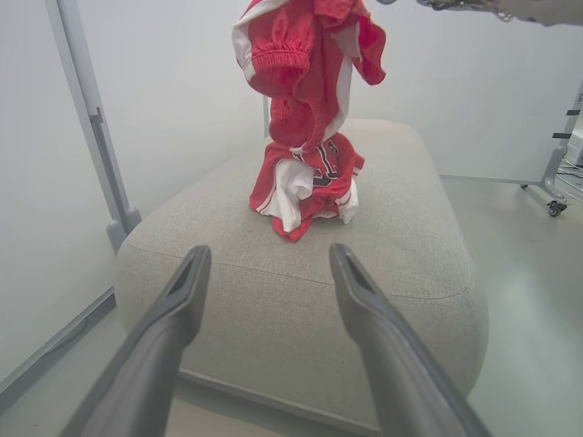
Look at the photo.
Is it the point at 375,176 or the point at 409,81 that's farther from the camera? Answer in a sentence. The point at 409,81, it's more distant.
Can you tell how far the point at 455,126 is from the camera? Answer in a sentence. The camera is 140.5 cm from the point at 455,126.
Find the depth of the point at 187,44. Tell me briefly. 94.3 cm from the camera.
